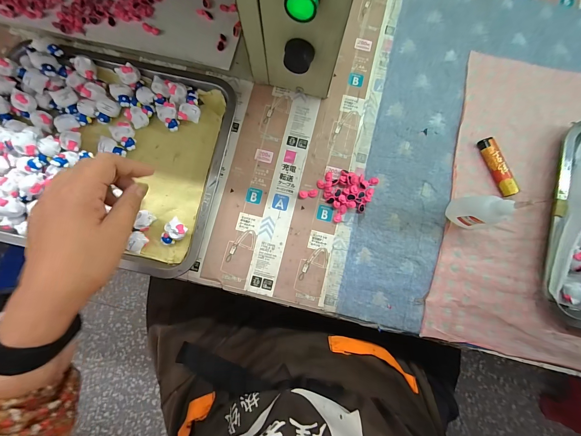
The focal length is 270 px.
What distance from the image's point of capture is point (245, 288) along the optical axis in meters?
0.34

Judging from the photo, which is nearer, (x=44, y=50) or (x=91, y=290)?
(x=91, y=290)

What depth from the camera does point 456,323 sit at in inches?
13.20

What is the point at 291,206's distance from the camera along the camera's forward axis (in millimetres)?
351

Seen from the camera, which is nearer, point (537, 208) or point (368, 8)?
point (537, 208)

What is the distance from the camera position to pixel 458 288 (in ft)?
1.10

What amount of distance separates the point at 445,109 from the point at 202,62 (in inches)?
13.15

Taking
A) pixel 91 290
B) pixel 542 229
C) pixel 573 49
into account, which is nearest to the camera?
pixel 91 290

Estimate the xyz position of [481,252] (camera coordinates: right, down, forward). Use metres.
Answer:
(0.245, 0.044, 0.342)

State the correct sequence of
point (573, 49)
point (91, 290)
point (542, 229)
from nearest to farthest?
point (91, 290) < point (542, 229) < point (573, 49)

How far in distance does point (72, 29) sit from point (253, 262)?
40.0 centimetres

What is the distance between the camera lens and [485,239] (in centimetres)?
34.5

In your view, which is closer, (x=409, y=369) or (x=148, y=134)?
(x=148, y=134)

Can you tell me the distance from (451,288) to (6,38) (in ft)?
2.29

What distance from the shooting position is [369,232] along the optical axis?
1.133 ft

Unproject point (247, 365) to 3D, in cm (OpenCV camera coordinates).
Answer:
(-5.8, 19.9, 36.1)

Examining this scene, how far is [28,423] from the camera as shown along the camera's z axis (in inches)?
8.22

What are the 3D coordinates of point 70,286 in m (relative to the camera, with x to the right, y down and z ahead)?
(-0.177, 0.055, 0.215)

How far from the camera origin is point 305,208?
35.0cm

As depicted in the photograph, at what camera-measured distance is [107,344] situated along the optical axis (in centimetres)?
103.8

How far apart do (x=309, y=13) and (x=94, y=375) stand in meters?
1.35

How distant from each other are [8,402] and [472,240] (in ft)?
1.59

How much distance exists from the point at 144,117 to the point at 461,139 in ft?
1.38
